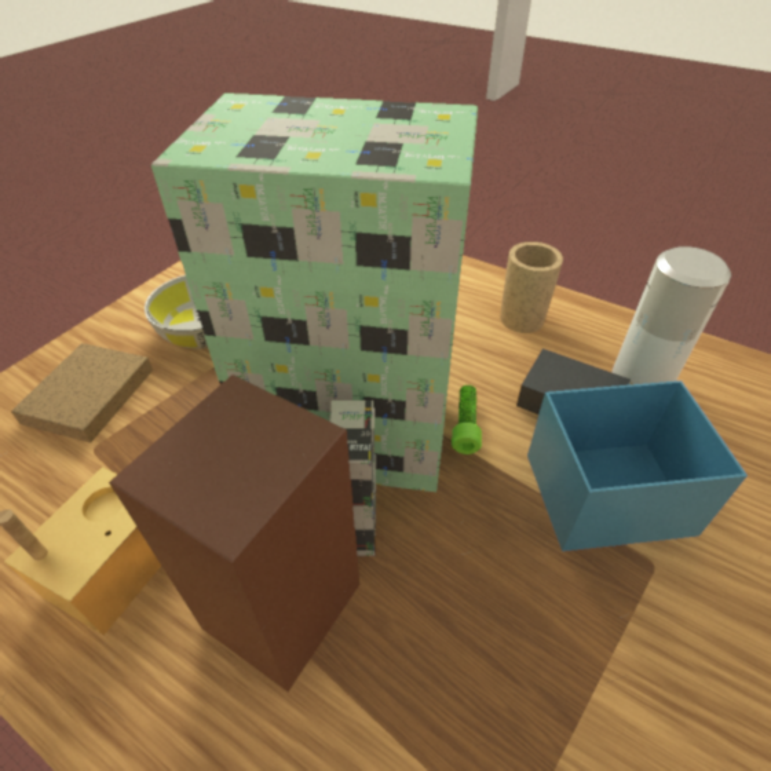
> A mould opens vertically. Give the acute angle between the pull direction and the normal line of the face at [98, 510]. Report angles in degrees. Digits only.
1
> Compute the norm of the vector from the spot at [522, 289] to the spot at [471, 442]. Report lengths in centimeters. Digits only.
17
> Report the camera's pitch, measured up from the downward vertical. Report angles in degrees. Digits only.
44
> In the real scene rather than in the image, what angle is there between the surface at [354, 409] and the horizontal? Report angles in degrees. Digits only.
0
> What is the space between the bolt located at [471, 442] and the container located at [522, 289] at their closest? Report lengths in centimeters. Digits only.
11
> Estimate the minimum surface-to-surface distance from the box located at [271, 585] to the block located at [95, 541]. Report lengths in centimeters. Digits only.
6
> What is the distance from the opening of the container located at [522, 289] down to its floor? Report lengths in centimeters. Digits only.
7
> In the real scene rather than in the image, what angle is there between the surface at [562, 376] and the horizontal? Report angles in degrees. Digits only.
0
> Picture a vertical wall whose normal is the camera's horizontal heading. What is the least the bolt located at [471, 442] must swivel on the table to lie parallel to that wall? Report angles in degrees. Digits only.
83
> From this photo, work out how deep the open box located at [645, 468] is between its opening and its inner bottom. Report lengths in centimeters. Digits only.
8
